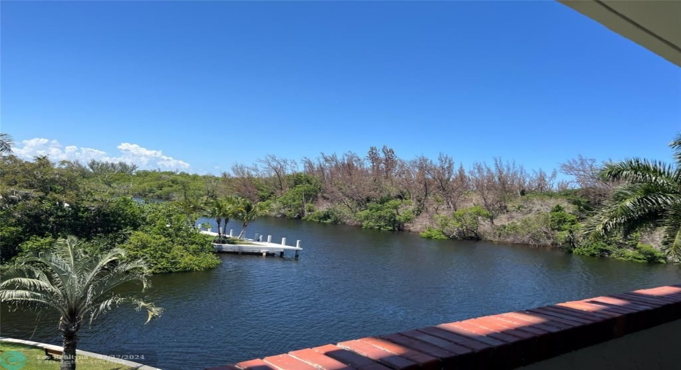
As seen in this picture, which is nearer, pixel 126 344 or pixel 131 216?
pixel 126 344

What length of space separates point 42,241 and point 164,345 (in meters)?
9.60

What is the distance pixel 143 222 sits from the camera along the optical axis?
20.5 m

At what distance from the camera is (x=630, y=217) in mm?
7766

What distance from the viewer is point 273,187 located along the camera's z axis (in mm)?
52656

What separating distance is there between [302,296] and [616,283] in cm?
1422

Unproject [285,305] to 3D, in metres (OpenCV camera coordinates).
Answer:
(-1.82, 3.98, 13.85)

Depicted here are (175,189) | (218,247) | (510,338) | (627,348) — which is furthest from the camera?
(175,189)

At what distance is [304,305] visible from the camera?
45.8ft

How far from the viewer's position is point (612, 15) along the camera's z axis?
167 cm

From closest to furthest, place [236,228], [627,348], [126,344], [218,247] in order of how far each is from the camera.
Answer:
[627,348]
[126,344]
[218,247]
[236,228]

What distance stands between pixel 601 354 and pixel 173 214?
841 inches

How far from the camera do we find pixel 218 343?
34.9ft

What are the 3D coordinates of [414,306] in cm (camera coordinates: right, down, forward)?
(257, 420, 1452)

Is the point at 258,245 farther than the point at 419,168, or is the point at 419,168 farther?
the point at 419,168

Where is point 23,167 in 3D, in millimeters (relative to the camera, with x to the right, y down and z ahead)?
(-12906, -715, 17078)

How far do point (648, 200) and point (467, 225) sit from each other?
25.9m

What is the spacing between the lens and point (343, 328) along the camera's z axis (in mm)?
12055

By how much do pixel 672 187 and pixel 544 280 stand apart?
13179 mm

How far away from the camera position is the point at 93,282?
372 inches

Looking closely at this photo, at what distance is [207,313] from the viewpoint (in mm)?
12805

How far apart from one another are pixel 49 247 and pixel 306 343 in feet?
38.1

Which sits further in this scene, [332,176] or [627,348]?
[332,176]
